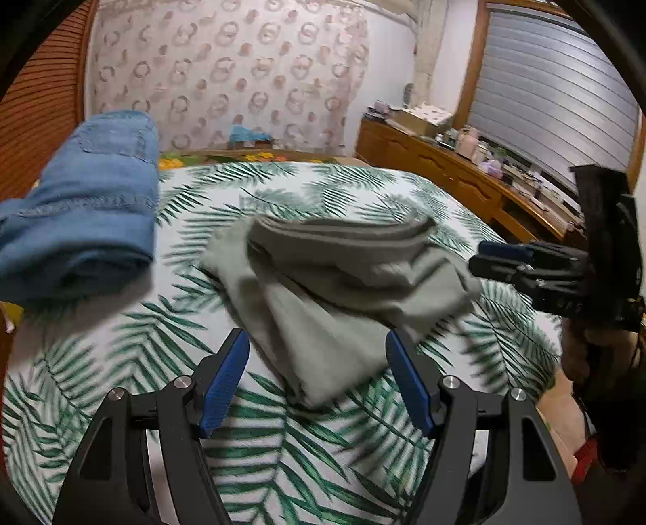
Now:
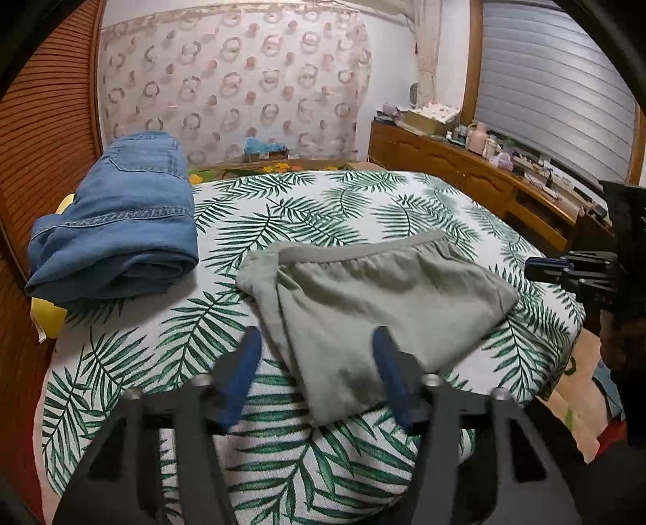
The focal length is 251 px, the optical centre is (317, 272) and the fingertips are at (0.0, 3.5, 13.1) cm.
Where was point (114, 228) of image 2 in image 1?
[65, 219]
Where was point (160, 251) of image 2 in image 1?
[111, 248]
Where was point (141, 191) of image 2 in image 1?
[102, 176]
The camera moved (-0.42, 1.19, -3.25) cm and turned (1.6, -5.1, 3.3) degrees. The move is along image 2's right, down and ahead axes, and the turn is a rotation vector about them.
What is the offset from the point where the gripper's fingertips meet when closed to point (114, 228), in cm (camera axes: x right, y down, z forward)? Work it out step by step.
Match in image 1: (65, 219)
Lens distortion: too large to triangulate
Depth by eye ≈ 16.0 cm
Right of the camera ≈ -17.4 cm
Down from the camera ≈ -3.7 cm
Offset = (right, down, depth) − fingertips = (-17.4, -3.7, 16.0) − (0.0, 3.5, 13.1) = (-17.4, -7.2, 2.9) cm
Between the fingers? no
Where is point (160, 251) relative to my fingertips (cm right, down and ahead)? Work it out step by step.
Match in image 1: (111, 248)
Lens distortion: noticeable, but triangulation still works here
With the camera's turn undone = (111, 248) rotated by (-1.6, 5.1, -3.3) degrees = (145, 267)
Parallax in y = 267 − 251 = 16 px
Pixels from centre = 267 − 272 = -5 px
Depth = (focal length × move down − pixels from centre × move ahead) ÷ parallax = (251 × 1.19 − (-5) × (-3.25)) ÷ 16 = (298.69 − 16.25) ÷ 16 = 282.44 ÷ 16 = 17.7 cm
Right of the camera ≈ -12.8 cm
Down from the camera ≈ -1.7 cm
Offset = (right, down, depth) − fingertips = (-12.8, -1.7, 17.7) − (0.0, 3.5, 13.1) = (-12.8, -5.2, 4.6) cm
Between the fingers? no
